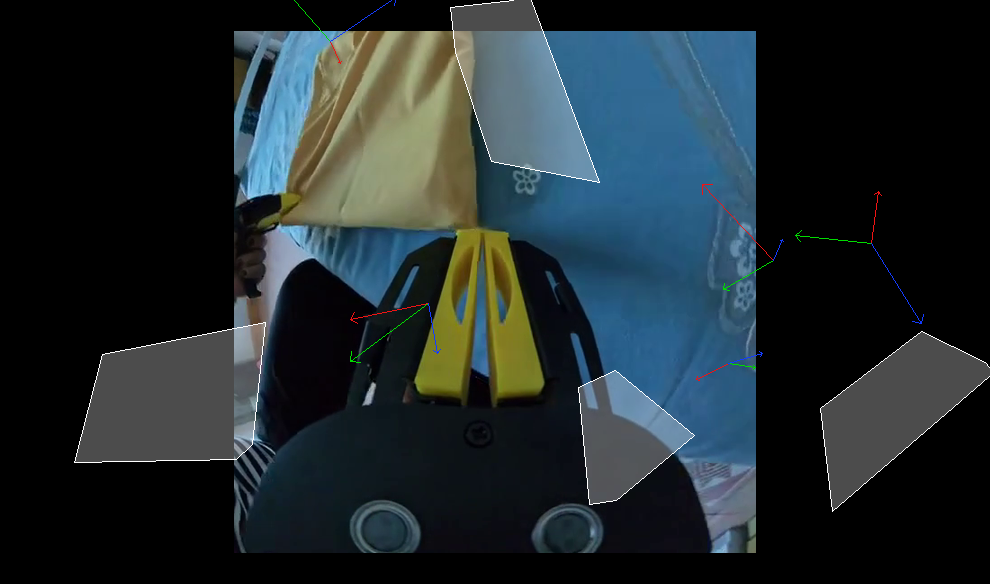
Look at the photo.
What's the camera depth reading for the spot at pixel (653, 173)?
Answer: ~12.3 cm
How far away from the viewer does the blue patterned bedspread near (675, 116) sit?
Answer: ~10.8 cm
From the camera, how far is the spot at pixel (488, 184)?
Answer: ~17.0 cm
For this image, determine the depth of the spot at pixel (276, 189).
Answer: ~37.0 cm
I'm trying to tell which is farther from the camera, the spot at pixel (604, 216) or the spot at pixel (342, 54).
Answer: the spot at pixel (342, 54)
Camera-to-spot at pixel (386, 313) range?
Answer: ~7.8 cm
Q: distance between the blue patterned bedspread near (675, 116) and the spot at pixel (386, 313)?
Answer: ~18.9 cm
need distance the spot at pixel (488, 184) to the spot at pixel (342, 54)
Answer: ~32.3 cm
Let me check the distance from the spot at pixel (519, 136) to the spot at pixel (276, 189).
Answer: ~52.6 cm
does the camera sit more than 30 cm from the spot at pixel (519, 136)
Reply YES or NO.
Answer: NO
